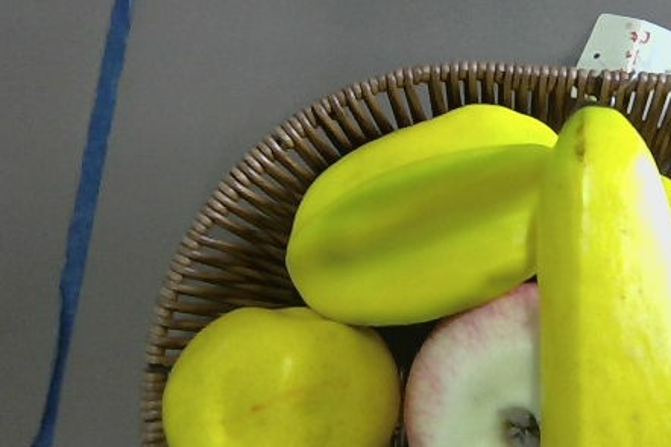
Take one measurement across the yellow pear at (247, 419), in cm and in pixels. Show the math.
Actual span ~ 7.1 cm
Endpoints: (163, 419), (396, 419)
Span in pixels = 396 - 163 = 233 px
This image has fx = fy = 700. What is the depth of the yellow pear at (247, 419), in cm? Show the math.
Distance = focal length * actual span / span in pixels = 700 * 7.1 / 233 = 21.3 cm
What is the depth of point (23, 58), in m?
0.311
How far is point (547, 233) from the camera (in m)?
0.193
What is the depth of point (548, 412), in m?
0.180
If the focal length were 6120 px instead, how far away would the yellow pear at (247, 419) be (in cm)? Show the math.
Distance = focal length * actual span / span in pixels = 6120 * 7.1 / 233 = 186.5 cm
